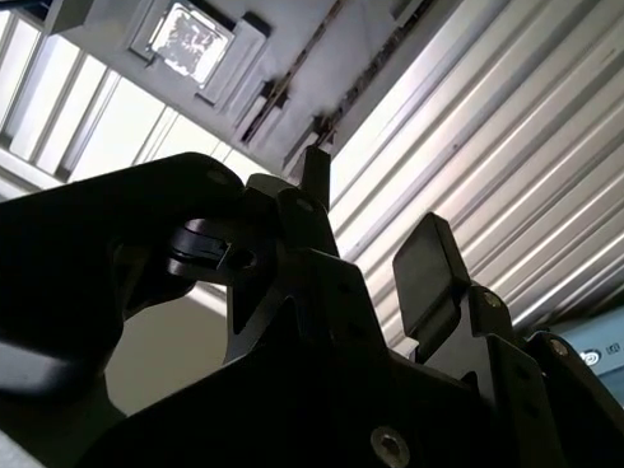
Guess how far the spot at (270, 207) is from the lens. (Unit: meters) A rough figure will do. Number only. 0.11
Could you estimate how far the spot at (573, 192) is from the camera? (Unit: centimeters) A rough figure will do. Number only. 33
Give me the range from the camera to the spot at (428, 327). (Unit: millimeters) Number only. 125
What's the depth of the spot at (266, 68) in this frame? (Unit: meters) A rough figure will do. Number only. 0.29
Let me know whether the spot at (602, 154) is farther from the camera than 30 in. No
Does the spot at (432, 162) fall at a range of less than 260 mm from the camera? No
